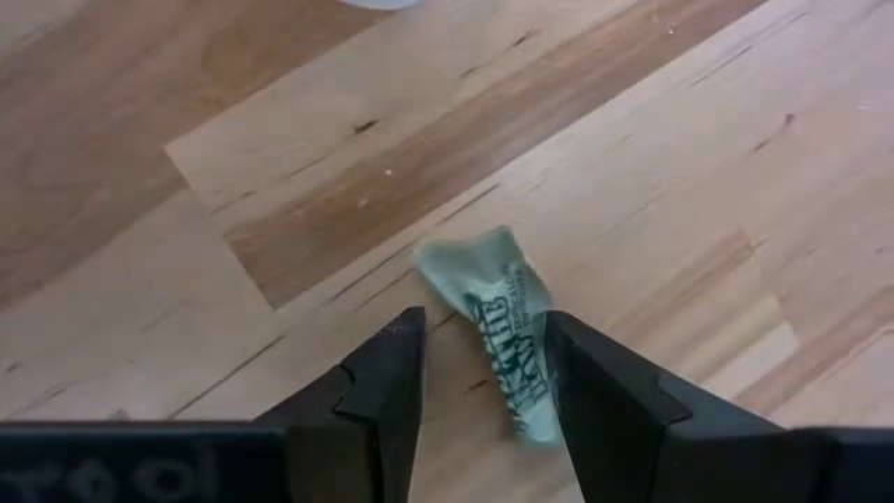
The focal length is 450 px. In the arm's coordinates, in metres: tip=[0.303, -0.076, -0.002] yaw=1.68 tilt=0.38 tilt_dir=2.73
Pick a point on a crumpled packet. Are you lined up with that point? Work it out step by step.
Crumpled packet: pixel (503, 329)
Where the gripper would land: (489, 332)
Offset right in the image ≈ 0.003 m
Offset up in the image ≈ 0.001 m
Image right, in the arm's axes = (cos(yaw), sin(yaw)) = (cos(1.68), sin(1.68)) = (-0.109, 0.994)
Image up, in the arm's axes = (-sin(yaw), cos(yaw)) = (-0.994, -0.109)
Move = offset right × image right + offset up × image up = 0.003 × (-0.109, 0.994) + 0.001 × (-0.994, -0.109) = (-0.001, 0.003) m
Goal = tip + move = (0.303, -0.076) + (-0.001, 0.003) = (0.302, -0.073) m
Distance to move = √((-0.001)² + 0.003²) = 0.003 m
Lined up (within 0.02 m)? 0.003 < 0.02, so yes
